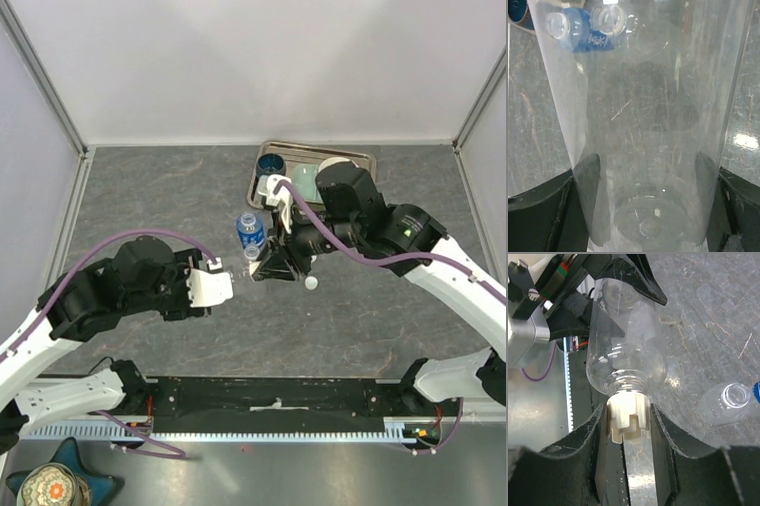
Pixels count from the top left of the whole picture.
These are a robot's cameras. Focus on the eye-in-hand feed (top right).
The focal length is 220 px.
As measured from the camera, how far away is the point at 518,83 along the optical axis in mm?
632

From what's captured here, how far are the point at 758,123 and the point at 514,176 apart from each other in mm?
696

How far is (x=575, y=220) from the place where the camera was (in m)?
0.098

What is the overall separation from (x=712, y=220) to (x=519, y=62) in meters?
0.654

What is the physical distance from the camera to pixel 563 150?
575 millimetres

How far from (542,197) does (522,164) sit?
676mm

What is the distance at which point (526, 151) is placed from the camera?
2.158 feet

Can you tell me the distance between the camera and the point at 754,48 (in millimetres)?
319

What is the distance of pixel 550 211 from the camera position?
0.078m

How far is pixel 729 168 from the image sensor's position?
1.192ft

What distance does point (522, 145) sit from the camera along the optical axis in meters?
0.665

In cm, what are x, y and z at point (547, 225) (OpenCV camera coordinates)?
(-2.9, 3.3, 7.5)

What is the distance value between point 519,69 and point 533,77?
62 mm

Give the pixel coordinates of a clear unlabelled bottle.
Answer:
[648,103]

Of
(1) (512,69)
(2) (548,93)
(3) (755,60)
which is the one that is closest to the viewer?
(3) (755,60)

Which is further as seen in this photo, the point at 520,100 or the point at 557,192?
the point at 520,100

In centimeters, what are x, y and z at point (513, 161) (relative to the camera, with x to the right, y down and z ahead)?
(-36.5, 10.9, 70.0)

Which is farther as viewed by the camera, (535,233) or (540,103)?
(540,103)
